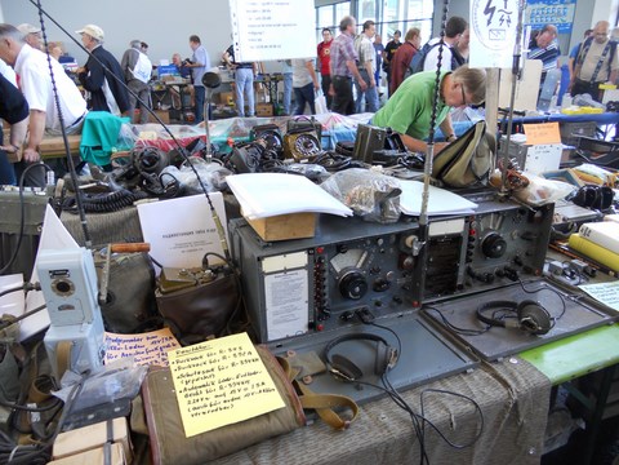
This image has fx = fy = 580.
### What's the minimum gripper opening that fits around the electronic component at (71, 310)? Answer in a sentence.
Side to side, the width of the electronic component at (71, 310) is about 0.11 meters.

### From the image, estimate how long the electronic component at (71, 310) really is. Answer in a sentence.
Measured along its longest side, the electronic component at (71, 310) is about 0.26 meters.

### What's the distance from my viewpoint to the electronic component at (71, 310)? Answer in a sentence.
From the lens, the electronic component at (71, 310) is about 1.26 meters away.

